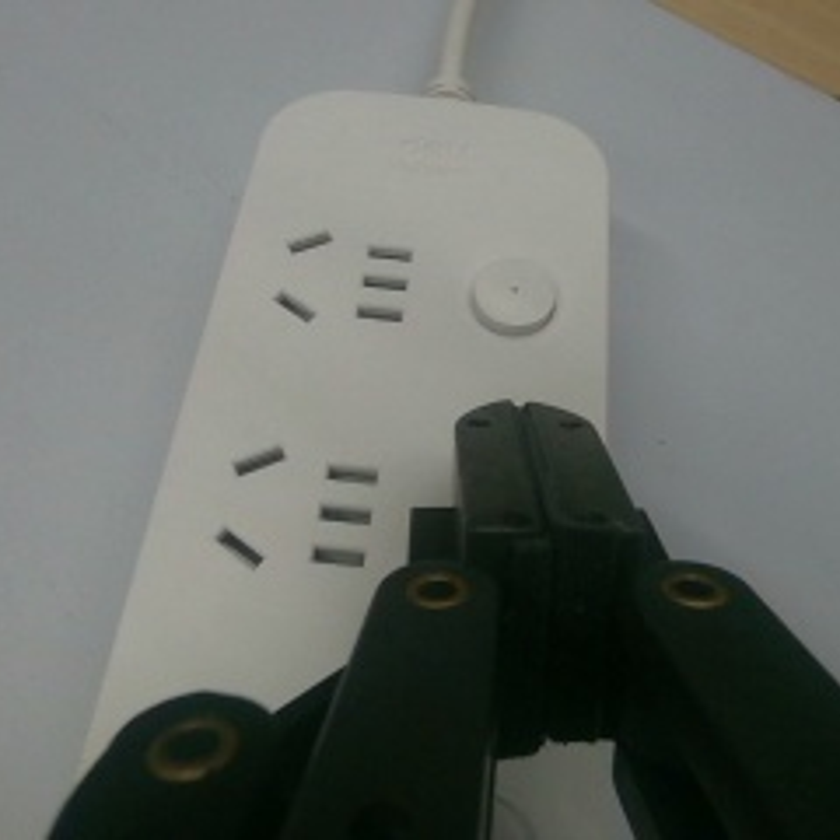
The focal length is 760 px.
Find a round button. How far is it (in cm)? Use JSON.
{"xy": [512, 299], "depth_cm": 12.9}
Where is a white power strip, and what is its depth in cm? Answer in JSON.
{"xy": [411, 306], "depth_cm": 12.9}
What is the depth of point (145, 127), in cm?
18.7
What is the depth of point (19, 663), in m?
0.131
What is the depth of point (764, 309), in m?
0.172
